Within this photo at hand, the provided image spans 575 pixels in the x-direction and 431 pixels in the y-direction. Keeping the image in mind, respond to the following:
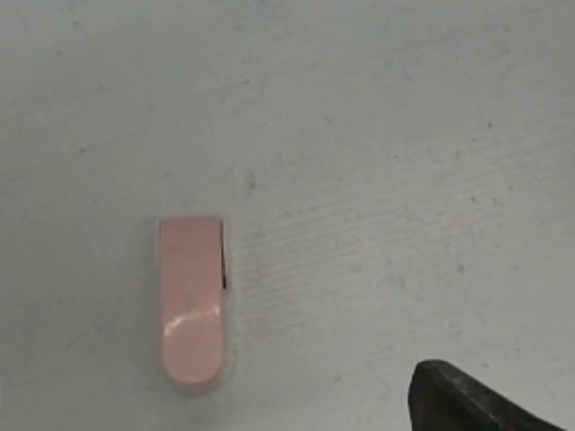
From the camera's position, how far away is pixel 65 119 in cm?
30.9

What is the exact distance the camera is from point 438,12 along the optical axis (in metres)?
0.324

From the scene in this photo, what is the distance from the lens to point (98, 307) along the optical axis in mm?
296

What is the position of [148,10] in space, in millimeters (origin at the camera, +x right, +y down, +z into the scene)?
(-58, -84, 319)

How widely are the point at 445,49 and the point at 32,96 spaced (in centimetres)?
16.9

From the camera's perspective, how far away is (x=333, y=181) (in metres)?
0.309

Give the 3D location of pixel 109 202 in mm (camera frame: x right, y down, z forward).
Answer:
(-72, -5, 304)

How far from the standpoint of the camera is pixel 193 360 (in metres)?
0.255

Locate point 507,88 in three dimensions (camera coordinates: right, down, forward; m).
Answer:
(0.088, -0.050, 0.319)

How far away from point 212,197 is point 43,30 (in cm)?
9.9

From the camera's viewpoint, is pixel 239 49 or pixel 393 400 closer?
pixel 393 400

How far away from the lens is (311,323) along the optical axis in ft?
0.982

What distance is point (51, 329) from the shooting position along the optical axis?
0.964 feet

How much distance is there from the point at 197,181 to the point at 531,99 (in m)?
0.138

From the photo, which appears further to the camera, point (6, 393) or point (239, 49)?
point (239, 49)

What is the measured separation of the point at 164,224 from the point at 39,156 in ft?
0.226

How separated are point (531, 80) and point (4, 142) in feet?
0.703

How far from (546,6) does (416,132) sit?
75mm

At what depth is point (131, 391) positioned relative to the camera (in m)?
0.291

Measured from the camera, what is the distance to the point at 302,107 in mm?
314
